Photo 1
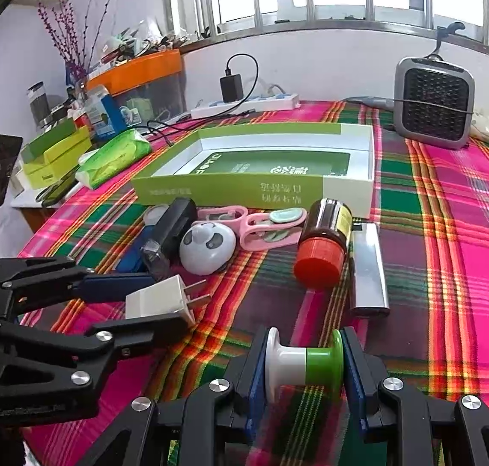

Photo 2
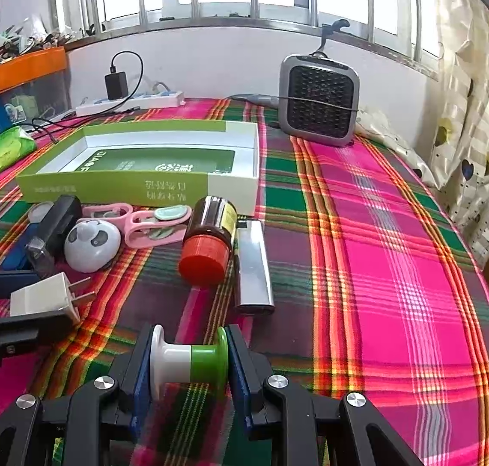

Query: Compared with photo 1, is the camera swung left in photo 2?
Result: no
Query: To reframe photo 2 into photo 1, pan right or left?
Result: left
